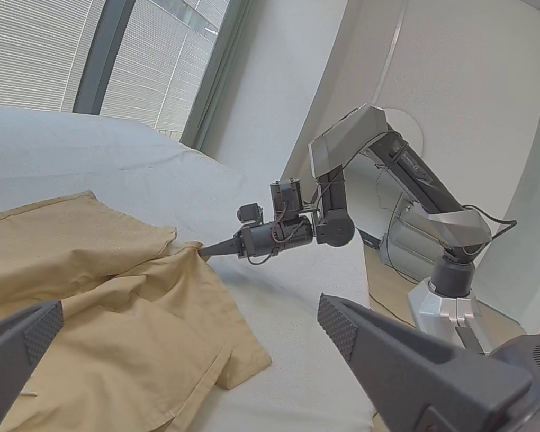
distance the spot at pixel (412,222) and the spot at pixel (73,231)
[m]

about 2.52 meters

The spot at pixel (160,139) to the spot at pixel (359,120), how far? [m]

about 1.15 meters

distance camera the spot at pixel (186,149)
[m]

about 1.38 meters

